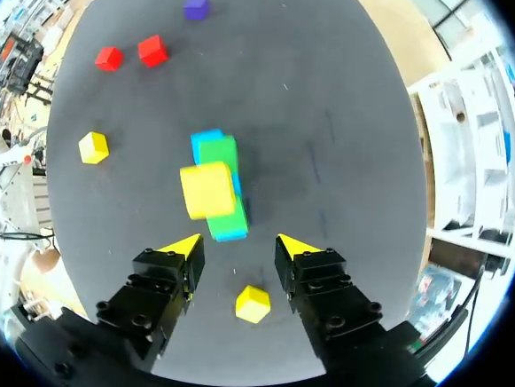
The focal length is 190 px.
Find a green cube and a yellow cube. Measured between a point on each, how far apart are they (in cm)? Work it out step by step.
Green cube: pixel (219, 149), depth ≈ 14.6 cm
Yellow cube: pixel (253, 302), depth ≈ 16.8 cm
Offset across the image ≈ 16.4 cm
Depth offset = 16.8 − 14.6 = 2.2 cm
Distance = √(offset across the image² + depth offset²) = √(16.4² + 2.2²) = 16.5 cm
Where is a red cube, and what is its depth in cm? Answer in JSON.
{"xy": [152, 51], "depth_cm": 18.3}
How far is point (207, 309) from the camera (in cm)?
19.7
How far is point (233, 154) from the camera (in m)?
0.15
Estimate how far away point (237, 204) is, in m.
0.15
